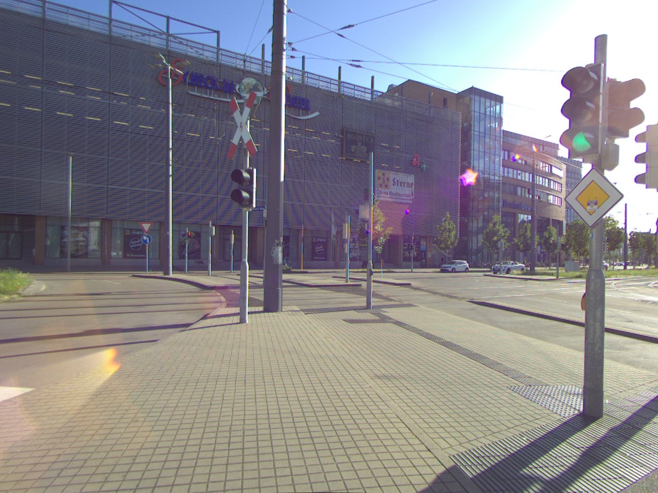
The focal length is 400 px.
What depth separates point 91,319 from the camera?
8.71 meters

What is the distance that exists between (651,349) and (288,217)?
144ft

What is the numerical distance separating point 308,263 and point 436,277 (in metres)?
22.5

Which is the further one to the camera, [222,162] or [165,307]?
[222,162]

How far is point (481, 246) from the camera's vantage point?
7118cm

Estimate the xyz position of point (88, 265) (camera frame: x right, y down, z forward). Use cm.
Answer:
(-2055, 154, 3441)

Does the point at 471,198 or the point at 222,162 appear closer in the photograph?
the point at 222,162

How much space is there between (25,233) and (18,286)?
1177 inches

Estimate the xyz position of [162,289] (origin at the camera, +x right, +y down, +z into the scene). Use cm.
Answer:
(-650, 160, 1572)

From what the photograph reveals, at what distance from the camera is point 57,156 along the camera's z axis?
37232 millimetres

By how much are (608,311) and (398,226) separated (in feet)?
149

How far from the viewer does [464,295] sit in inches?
645

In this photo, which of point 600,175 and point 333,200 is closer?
point 600,175

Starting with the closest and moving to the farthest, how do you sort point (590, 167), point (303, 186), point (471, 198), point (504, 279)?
point (590, 167) < point (504, 279) < point (303, 186) < point (471, 198)

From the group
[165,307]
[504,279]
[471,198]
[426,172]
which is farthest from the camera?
[471,198]

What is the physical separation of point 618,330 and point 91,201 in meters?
42.0

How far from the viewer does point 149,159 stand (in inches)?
1624

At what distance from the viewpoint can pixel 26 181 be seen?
36150 mm

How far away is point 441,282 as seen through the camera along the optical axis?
24134mm

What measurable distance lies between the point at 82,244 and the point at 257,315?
3723cm

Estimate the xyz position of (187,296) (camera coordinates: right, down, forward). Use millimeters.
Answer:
(-4719, 1602, 13457)

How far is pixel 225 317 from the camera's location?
8.50 metres

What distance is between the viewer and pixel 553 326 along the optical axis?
9.10m
